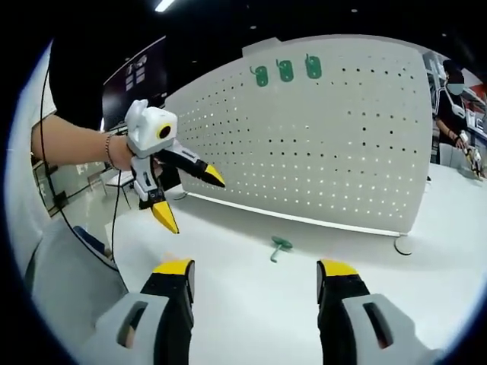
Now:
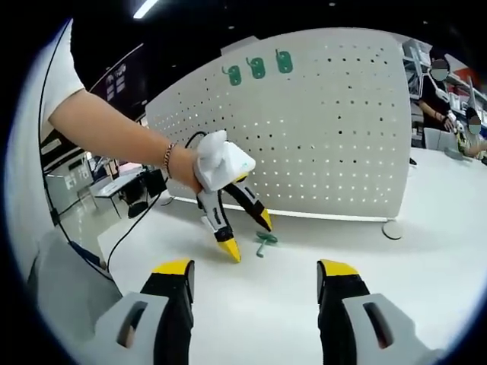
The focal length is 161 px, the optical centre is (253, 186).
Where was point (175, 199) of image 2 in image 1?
[188, 195]
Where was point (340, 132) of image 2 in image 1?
[364, 144]
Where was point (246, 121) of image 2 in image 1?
[270, 123]
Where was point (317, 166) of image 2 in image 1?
[338, 175]
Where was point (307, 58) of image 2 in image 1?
[336, 66]
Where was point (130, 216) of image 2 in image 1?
[140, 207]
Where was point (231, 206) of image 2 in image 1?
[248, 208]
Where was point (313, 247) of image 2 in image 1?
[326, 256]
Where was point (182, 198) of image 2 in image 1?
[195, 195]
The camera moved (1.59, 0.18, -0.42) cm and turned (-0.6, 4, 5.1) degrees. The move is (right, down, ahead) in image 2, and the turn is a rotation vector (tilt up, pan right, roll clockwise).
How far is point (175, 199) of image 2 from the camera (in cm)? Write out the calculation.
Same point in image 1: (188, 195)
Lens distortion: too large to triangulate
Depth by eye ≈ 56.3 cm
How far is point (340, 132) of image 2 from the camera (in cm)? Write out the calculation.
Same point in image 1: (364, 144)
Lens distortion: too large to triangulate
Depth by eye ≈ 23.5 cm
